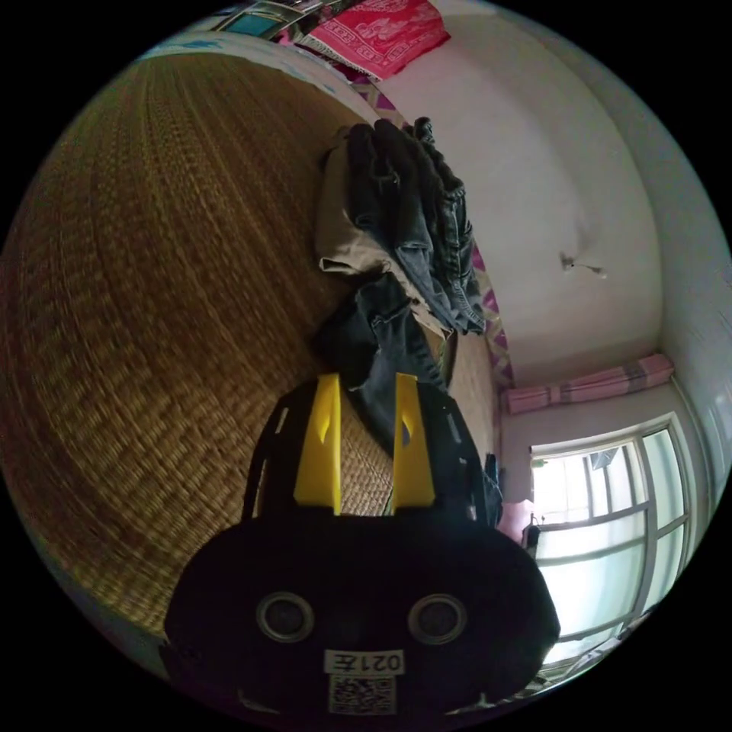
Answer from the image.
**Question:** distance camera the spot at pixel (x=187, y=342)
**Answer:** Roughly 11 centimetres

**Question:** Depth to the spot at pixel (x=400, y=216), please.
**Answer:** Roughly 21 centimetres

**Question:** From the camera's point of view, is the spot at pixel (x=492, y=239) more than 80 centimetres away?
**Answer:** Yep

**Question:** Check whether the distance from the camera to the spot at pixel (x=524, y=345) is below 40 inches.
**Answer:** Nope

